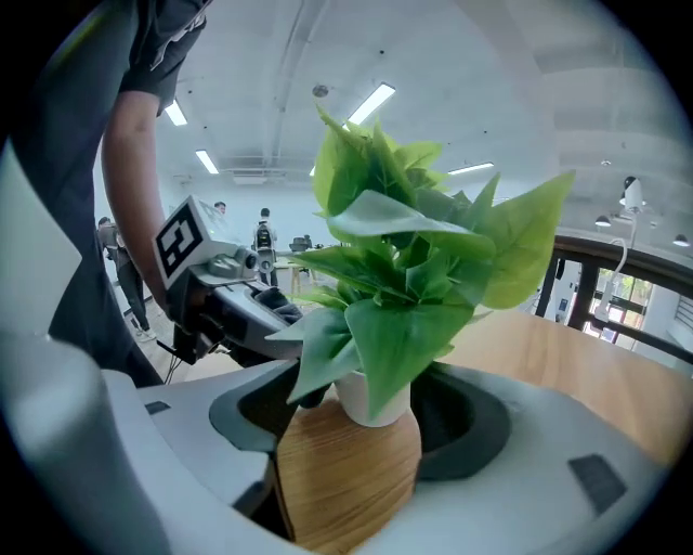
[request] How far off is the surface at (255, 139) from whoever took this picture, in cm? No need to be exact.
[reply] around 270 cm
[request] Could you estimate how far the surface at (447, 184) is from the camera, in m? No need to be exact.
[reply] around 4.44 m
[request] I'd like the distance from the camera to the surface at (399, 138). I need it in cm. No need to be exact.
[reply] around 320 cm
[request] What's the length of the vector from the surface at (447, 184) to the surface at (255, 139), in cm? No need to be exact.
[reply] around 563 cm
